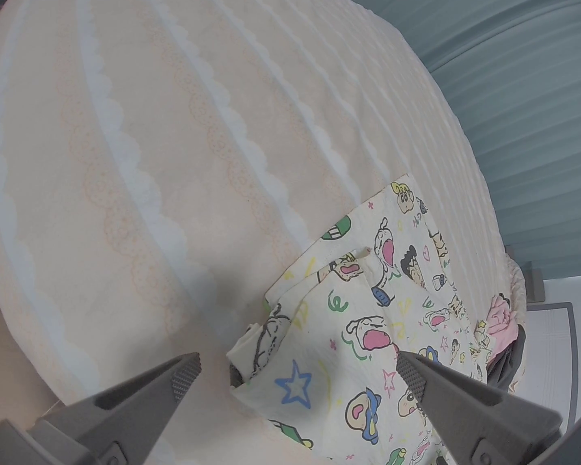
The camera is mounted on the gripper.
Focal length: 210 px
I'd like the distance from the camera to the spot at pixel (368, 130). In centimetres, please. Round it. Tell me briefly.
Approximately 24cm.
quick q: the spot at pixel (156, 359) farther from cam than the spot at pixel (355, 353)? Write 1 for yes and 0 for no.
0
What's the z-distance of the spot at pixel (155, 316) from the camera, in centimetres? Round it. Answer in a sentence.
It's about 9cm away.
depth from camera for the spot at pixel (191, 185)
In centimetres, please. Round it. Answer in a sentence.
I'd estimate 12cm.
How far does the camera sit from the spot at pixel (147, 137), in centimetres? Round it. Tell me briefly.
11cm, roughly.
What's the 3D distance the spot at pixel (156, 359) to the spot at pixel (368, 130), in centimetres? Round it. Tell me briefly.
Best guess: 30cm.
